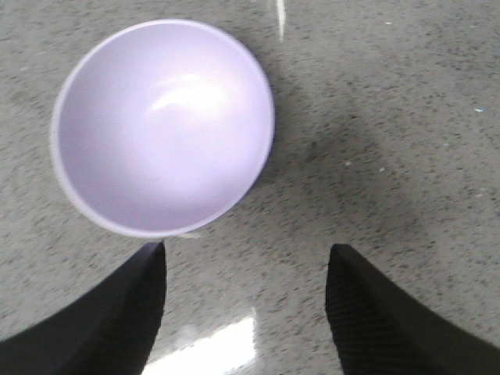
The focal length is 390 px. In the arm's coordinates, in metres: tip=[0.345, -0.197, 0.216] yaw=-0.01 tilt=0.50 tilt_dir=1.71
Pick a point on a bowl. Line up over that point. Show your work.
Bowl: at (162, 130)
Spot straight below the gripper: (261, 245)
Gap right in the image ≈ -0.073 m
Gap up in the image ≈ 0.081 m
Image right, in the arm's axes = (cos(yaw), sin(yaw)) = (cos(-0.01), sin(-0.01)) = (1.000, -0.010)
Image up, in the arm's axes = (-sin(yaw), cos(yaw)) = (0.010, 1.000)
Move = gap right · image right + gap up · image up = -0.073 · (1.000, -0.010) + 0.081 · (0.010, 1.000) = (-0.072, 0.082) m
New position = tip + move = (0.345, -0.197) + (-0.072, 0.082) = (0.273, -0.115) m
Distance to move = √((-0.072)² + 0.082²) = 0.109 m
Lined up already (within 0.02 m)? 0.109 ≥ 0.02, so no
